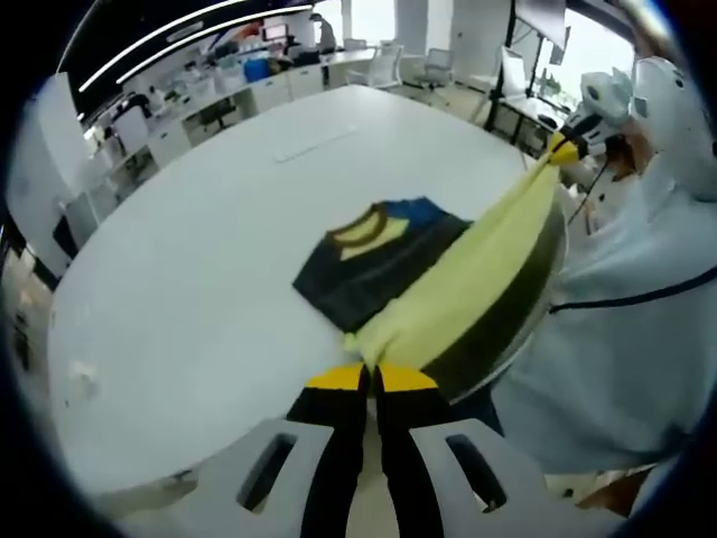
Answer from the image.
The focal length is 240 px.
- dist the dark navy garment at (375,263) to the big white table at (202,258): 15.4 inches
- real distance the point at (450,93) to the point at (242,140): 166.7 inches
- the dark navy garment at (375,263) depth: 16.5 inches
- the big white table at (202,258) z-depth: 17.5 inches
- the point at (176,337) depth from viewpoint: 13.3 inches
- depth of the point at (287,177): 23.1 inches
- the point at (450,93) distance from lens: 132.5 inches
